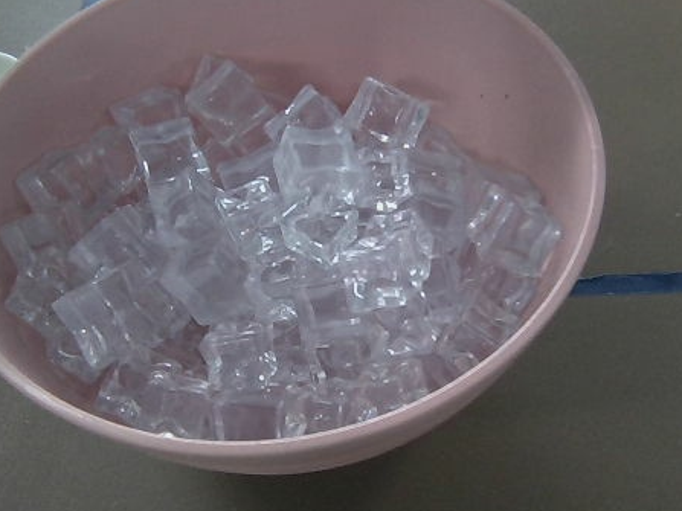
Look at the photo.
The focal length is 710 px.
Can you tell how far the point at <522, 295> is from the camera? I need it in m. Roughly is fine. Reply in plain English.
The depth of the point at <522, 295> is 0.22 m.

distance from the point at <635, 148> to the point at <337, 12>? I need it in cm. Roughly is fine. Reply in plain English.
The point at <635, 148> and the point at <337, 12> are 16 cm apart.

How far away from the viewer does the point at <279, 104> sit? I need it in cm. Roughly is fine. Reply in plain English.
The range from the camera to the point at <279, 104> is 30 cm.

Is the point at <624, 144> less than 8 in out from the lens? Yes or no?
no

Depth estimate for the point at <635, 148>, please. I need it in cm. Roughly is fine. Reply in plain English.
In camera coordinates, the point at <635, 148> has a depth of 34 cm.

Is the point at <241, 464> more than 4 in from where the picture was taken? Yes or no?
yes

